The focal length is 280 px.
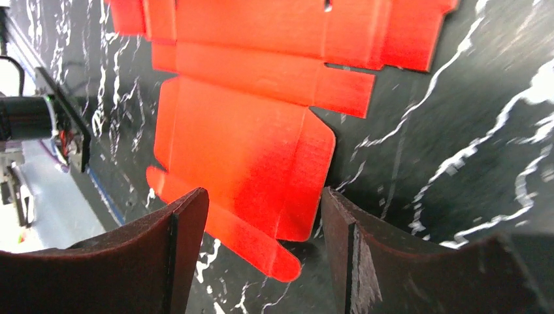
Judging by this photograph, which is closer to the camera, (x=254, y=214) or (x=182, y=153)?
(x=254, y=214)

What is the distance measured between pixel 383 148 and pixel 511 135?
4.6cm

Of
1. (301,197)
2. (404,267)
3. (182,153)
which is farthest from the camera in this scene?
(182,153)

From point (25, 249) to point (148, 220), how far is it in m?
1.081

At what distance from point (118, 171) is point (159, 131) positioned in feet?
0.383

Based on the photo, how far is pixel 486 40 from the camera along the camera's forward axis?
0.330ft

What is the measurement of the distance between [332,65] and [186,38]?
117mm

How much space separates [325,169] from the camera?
0.149 meters

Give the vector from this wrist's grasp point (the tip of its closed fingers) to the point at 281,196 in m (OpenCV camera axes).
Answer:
(0.010, 0.004, 0.021)

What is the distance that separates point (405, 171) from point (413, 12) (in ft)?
0.214

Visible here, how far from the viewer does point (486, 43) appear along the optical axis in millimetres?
101

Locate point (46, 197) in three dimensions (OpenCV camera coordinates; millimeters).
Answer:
(-484, 78, 585)

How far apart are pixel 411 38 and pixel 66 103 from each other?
44.6cm

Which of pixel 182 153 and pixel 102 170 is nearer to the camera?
pixel 182 153

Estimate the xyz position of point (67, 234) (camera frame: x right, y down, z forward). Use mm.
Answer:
(-394, 140, 526)

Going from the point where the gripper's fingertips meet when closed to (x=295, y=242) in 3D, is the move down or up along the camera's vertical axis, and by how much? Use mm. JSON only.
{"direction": "down", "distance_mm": 33}

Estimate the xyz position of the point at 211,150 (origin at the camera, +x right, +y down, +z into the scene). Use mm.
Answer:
(-47, -7, 203)

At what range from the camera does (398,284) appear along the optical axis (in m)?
0.059

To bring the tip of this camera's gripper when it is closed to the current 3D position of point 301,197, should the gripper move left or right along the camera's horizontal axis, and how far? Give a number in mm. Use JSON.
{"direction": "right", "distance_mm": 21}

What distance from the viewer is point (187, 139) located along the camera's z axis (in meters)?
0.220

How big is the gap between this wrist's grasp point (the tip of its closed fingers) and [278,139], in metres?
0.034

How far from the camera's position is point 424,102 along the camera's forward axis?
11.7cm

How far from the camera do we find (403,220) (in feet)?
0.428

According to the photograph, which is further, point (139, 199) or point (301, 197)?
point (139, 199)

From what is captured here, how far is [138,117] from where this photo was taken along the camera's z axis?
27.2 cm

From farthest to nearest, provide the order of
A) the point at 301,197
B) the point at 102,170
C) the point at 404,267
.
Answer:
the point at 102,170 → the point at 301,197 → the point at 404,267

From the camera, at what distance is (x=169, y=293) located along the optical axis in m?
0.096
